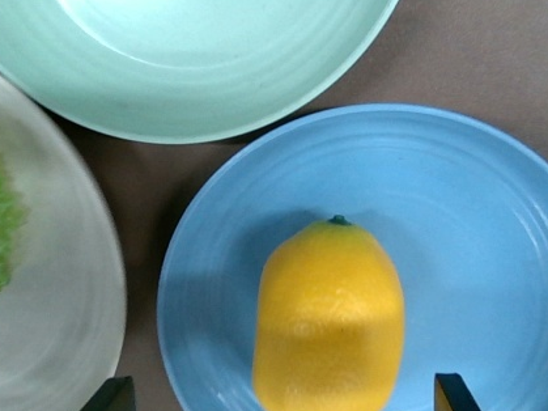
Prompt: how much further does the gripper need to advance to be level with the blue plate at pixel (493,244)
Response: Something like 2.5 inches.

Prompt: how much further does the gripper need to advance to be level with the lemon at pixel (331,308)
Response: Something like 0.8 inches.

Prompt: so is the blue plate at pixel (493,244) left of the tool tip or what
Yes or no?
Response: No.

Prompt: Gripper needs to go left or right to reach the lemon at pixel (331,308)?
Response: Right!

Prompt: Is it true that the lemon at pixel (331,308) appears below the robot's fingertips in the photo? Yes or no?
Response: No.

